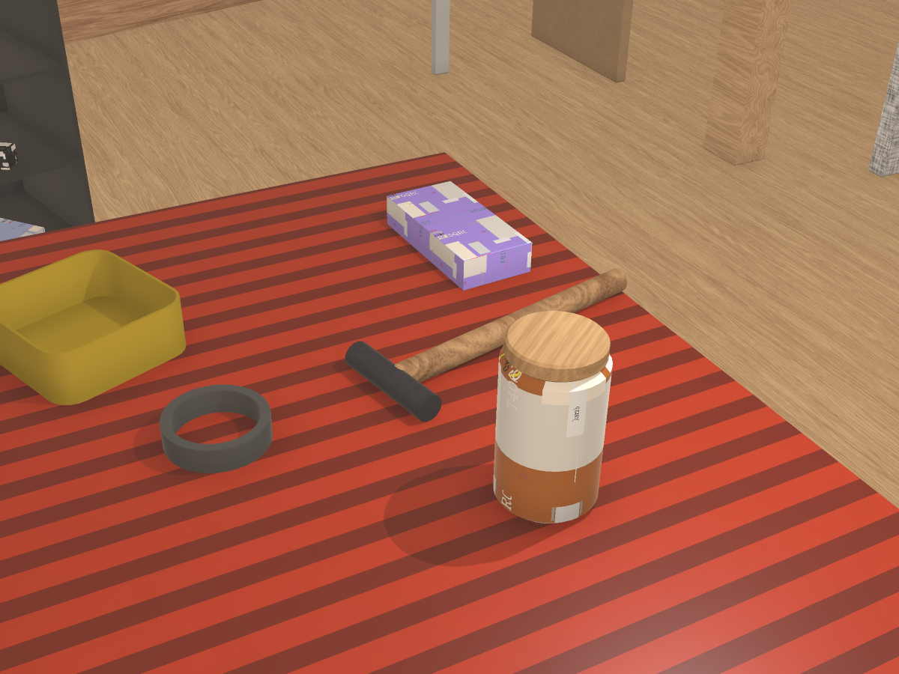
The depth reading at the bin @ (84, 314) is 113 centimeters.
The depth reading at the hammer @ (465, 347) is 106 centimeters.
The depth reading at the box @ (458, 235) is 121 centimeters.
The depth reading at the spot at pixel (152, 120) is 380 centimeters.
